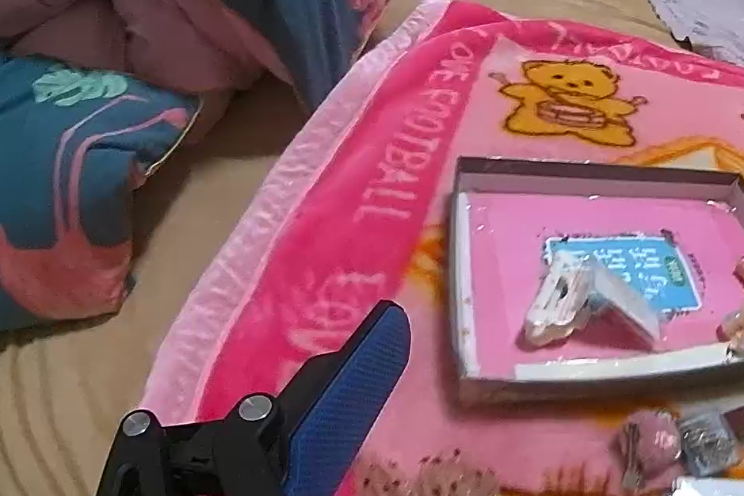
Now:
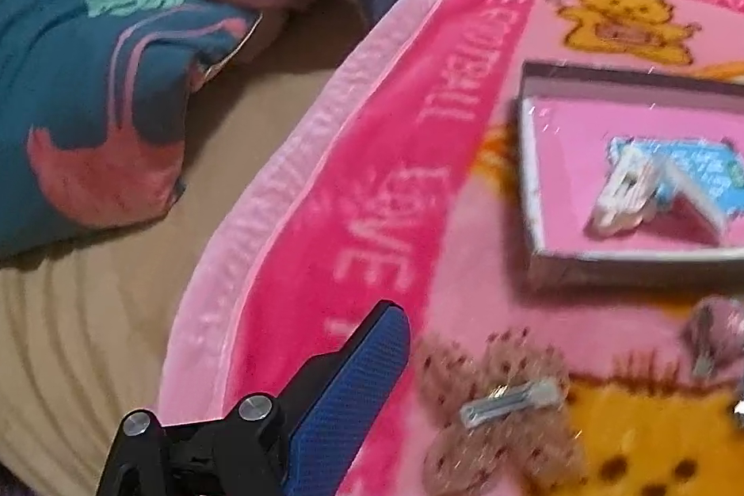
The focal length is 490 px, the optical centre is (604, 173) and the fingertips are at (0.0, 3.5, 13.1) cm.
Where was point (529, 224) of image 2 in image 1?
[461, 339]
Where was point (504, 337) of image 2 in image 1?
[435, 461]
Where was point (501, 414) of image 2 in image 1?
out of view
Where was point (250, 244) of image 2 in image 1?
[197, 354]
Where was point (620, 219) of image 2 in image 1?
[550, 330]
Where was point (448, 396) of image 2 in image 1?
out of view
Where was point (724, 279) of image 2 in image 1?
[656, 387]
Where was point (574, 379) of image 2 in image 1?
[506, 494]
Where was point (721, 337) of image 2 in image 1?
[648, 453]
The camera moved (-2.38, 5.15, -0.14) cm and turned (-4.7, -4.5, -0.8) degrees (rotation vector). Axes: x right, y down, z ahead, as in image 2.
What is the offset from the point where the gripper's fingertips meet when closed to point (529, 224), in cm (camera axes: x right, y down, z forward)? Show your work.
In image 1: (461, 339)
Lens distortion: too large to triangulate
Depth by eye ≈ 30.0 cm
Right of the camera = (x - centre x) × depth / focal length = (529 - 604) × 30.0 / 490 = -4.6 cm
Down from the camera = (y - centre y) × depth / focal length = (224 - 173) × 30.0 / 490 = 3.1 cm
Offset = (right, down, depth) - fingertips = (-4.6, 3.1, 30.0) - (0.0, 3.5, 13.1) = (-4.6, -0.4, 16.9) cm
Would closing now pinch that exact spot? no
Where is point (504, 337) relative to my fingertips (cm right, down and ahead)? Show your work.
In image 1: (435, 461)
Lens distortion: too large to triangulate
Depth by eye ≈ 24.3 cm
Right of the camera ≈ -5.2 cm
Down from the camera ≈ 8.6 cm
Offset = (right, down, depth) - fingertips = (-5.2, 8.6, 24.3) - (0.0, 3.5, 13.1) = (-5.2, 5.1, 11.2) cm
Would closing now pinch that exact spot? no
